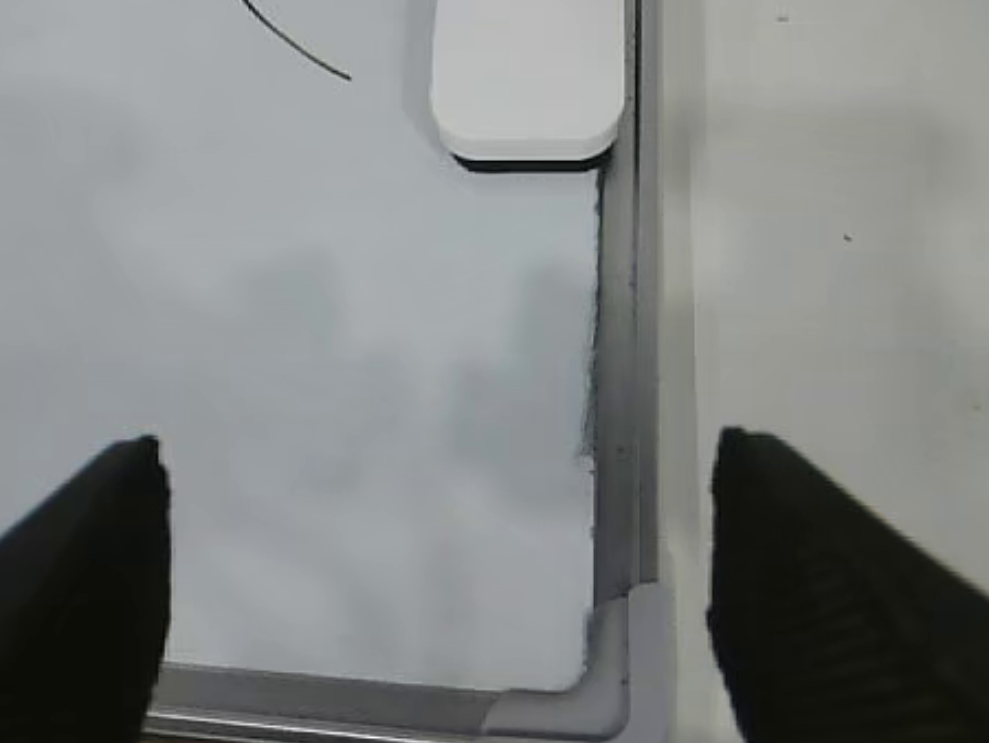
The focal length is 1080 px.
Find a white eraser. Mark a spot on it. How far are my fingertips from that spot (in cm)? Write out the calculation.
Where the fingertips would meet: at (434, 505), depth: about 12.1 cm
White eraser: at (530, 12), depth: about 34.6 cm
Ahead = object depth - fingertip depth = 34.6 - 12.1 = 22.5 cm
Right of the fingertips: about 2.9 cm
Down from the fingertips: about -11.1 cm
Distance = sqrt(ahead^2 + right^2 + down^2) = sqrt(22.5^2 + 2.9^2 + (-11.1)^2) = 25.3 cm
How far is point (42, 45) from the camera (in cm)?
39.5
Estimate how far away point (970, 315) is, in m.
0.319
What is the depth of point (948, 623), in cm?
8.1
